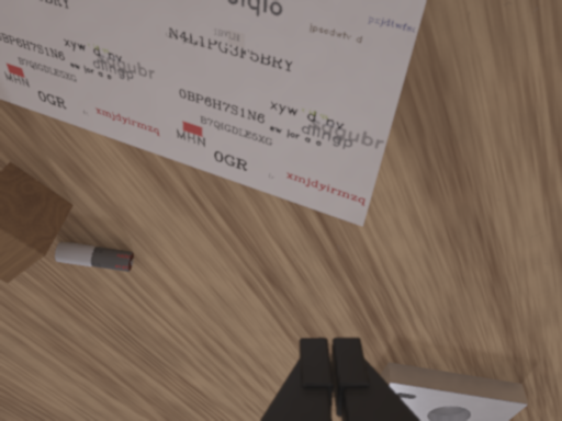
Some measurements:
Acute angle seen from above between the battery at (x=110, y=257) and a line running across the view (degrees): 8
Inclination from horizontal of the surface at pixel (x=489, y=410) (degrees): 0
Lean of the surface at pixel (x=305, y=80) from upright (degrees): 70
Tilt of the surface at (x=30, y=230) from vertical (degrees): 0
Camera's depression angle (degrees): 47
